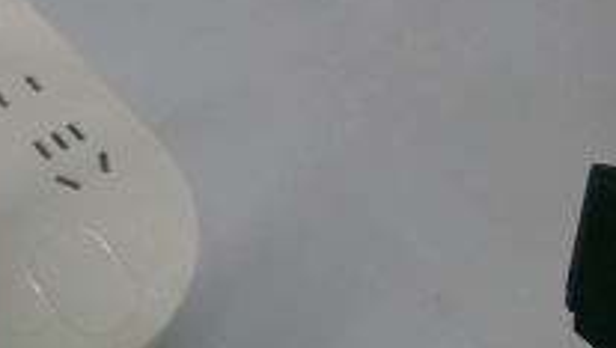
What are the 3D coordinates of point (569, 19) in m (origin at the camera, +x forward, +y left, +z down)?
(0.388, -0.147, -0.089)

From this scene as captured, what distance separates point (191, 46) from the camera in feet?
0.92

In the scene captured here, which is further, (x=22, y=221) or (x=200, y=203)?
(x=200, y=203)

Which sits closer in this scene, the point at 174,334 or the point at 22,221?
the point at 22,221

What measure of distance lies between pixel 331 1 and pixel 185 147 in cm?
12.5

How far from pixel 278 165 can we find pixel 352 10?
0.11 meters

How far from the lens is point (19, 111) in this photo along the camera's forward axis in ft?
0.64

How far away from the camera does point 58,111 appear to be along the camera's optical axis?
0.661 ft

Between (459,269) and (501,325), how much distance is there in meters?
0.03

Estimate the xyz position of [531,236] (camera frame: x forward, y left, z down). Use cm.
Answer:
(28.7, -9.1, 2.6)

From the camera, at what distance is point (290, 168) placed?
0.26m

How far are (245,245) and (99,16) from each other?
122mm

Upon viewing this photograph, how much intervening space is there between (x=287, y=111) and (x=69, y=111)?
102 mm

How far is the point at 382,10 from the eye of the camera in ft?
1.11

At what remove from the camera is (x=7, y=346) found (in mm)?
159

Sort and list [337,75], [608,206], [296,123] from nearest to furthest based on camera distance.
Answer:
[608,206], [296,123], [337,75]

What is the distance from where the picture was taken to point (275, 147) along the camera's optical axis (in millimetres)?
265

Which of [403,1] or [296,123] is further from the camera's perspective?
[403,1]

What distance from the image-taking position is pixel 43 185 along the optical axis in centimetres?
18.6

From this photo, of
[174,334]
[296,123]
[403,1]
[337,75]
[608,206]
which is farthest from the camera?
[403,1]

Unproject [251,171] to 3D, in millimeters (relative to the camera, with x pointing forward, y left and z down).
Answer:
(255, 23, -1)

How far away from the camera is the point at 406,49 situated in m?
0.33

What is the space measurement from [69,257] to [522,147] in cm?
21.8
